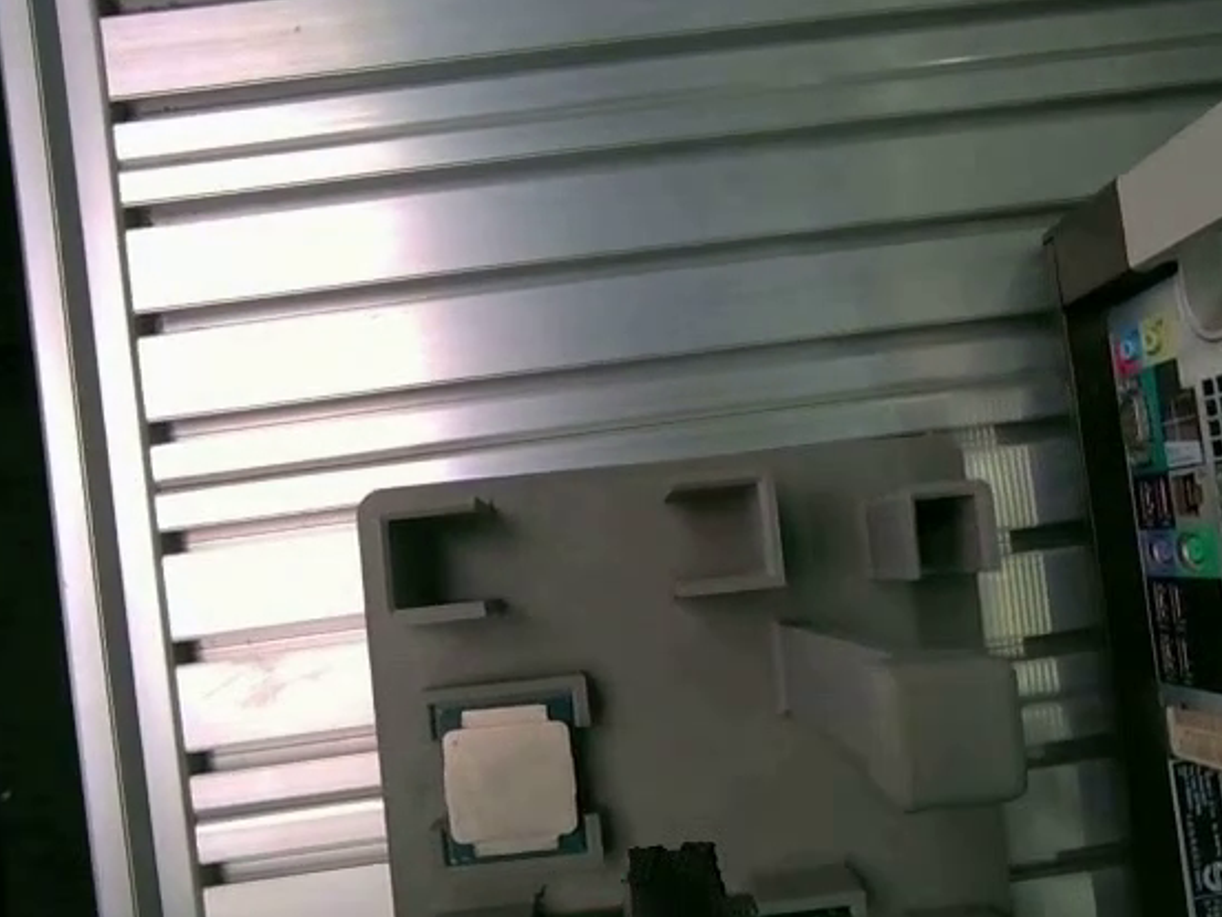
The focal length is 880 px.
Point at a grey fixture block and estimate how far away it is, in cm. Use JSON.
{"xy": [926, 529], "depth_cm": 30.1}
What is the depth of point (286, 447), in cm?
31.6
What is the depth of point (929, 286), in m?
0.322
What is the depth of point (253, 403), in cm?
31.6
